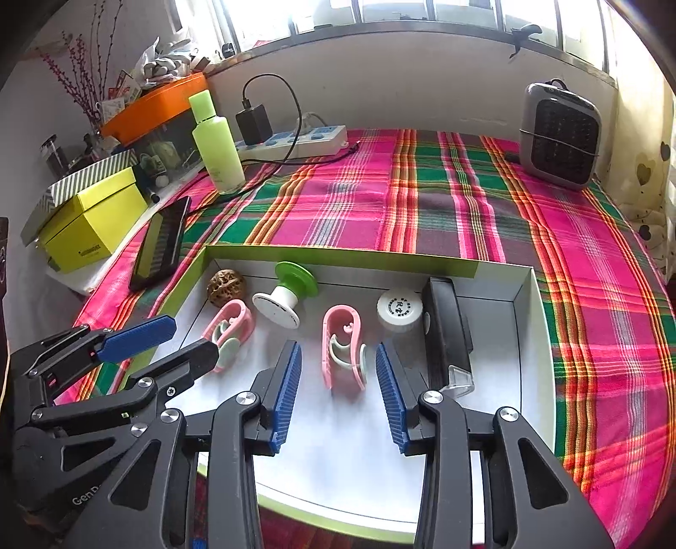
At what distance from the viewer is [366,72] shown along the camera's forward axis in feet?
1.24

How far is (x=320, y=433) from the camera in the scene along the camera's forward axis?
12.5cm

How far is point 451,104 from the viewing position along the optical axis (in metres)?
0.38

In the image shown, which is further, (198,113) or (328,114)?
(328,114)

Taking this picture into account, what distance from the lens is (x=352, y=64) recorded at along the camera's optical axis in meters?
0.37

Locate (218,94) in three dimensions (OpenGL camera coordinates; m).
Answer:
(-0.285, 0.459, -0.458)

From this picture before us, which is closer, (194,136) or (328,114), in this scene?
(194,136)

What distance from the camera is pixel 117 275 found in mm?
271

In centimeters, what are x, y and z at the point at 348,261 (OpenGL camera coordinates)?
(0.8, 1.4, -16.5)

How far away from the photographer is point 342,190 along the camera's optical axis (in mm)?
269

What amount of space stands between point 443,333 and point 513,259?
11.5 cm

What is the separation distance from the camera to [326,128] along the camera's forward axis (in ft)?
1.22

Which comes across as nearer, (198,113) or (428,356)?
(428,356)

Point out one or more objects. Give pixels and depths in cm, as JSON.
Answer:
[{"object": "brown walnut", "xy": [226, 287], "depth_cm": 17.4}, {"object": "green-and-white spool", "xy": [287, 302], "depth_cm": 15.2}, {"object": "white round cap", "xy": [399, 311], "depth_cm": 14.3}]

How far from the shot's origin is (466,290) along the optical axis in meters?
0.15

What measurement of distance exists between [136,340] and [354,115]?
532 mm

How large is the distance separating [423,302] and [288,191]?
214mm

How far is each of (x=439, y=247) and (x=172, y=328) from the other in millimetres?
207
